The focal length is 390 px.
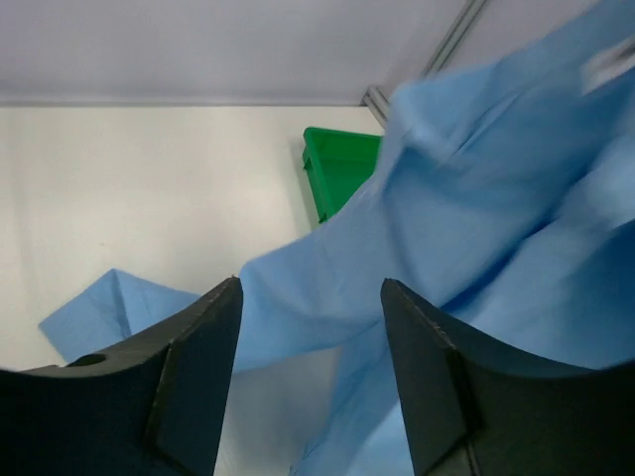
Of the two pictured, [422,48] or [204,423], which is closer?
[204,423]

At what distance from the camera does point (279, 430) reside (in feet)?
1.554

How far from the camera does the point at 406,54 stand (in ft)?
2.882

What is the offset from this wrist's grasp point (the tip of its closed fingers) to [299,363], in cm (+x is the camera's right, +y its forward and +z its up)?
(-2.5, 37.9, -14.7)

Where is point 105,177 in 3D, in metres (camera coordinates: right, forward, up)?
(-0.323, 0.580, 0.098)

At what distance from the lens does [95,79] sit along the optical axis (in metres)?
0.635

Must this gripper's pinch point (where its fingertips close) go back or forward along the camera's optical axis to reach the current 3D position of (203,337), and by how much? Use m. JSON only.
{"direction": "back", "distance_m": 0.051}

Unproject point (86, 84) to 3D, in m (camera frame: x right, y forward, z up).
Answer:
(-0.387, 0.637, 0.261)

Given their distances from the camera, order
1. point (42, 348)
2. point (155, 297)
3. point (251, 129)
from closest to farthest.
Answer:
point (42, 348)
point (155, 297)
point (251, 129)

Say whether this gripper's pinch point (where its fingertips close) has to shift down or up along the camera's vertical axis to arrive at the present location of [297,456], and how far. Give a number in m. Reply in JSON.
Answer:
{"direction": "down", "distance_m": 0.241}

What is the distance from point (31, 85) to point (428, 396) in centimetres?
75.4

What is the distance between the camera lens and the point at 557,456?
0.161ft

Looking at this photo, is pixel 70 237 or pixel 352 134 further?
pixel 352 134

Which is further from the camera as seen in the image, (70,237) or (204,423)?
(70,237)

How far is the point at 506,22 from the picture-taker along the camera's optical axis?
2.545ft

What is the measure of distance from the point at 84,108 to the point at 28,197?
0.198m

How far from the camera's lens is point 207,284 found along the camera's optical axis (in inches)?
21.46

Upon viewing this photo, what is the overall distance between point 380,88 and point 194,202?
1.880 feet

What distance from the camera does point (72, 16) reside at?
21.41 inches

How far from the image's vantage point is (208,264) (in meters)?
0.562

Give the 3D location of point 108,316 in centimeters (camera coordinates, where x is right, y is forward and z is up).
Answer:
(-25.5, 46.5, -9.1)

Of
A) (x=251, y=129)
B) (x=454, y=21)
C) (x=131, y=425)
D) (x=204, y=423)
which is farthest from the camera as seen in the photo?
(x=454, y=21)

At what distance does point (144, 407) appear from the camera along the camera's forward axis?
0.065 m

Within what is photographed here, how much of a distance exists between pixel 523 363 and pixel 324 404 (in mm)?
480

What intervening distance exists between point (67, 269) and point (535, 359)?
54.9 centimetres

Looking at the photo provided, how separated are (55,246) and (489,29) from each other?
89.4 centimetres

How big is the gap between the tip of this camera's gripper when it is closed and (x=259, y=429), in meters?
0.386
